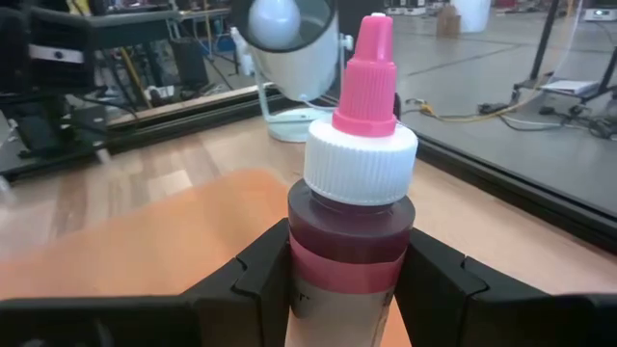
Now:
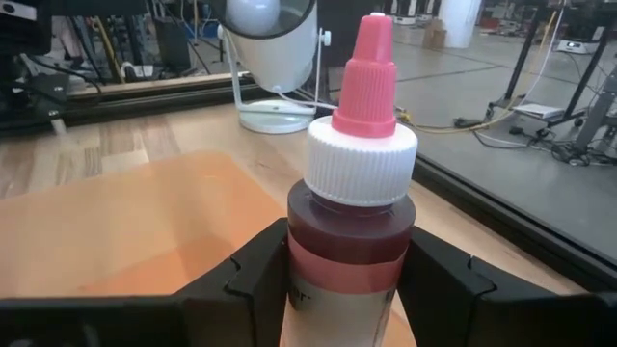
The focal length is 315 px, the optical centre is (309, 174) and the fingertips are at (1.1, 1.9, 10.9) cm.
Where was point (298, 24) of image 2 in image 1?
[320, 34]
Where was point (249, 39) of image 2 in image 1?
[273, 53]
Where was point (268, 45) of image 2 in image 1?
[292, 57]
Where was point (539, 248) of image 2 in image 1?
[594, 233]
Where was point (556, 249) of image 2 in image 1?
[610, 231]
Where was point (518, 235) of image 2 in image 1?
[569, 222]
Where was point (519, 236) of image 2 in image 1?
[570, 222]
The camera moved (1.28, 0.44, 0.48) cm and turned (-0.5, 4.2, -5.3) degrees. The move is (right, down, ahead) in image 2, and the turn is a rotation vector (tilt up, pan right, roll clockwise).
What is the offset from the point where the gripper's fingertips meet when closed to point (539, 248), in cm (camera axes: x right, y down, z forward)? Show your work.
Match in image 1: (594, 233)
Lens distortion: small
Without the rotation = (594, 233) rotated by (0.5, -4.2, 5.3) degrees = (548, 250)
Shift in x = 548 - 539 = 9 px, too small to triangulate
Depth ≈ 22.9 cm
Right of the camera ≈ 17.0 cm
Down from the camera ≈ 5.4 cm
From the fingertips = (right, down, depth) - fingertips = (17.0, 5.4, 22.9) - (1.1, 1.9, 10.9) = (15.9, 3.5, 12.0) cm
Between the fingers? no
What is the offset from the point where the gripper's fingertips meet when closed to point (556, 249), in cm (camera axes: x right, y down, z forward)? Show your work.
Match in image 1: (610, 231)
Lens distortion: too large to triangulate
Depth ≈ 22.1 cm
Right of the camera ≈ 17.6 cm
Down from the camera ≈ 5.3 cm
From the fingertips = (right, down, depth) - fingertips = (17.6, 5.3, 22.1) - (1.1, 1.9, 10.9) = (16.5, 3.4, 11.2) cm
Between the fingers? no
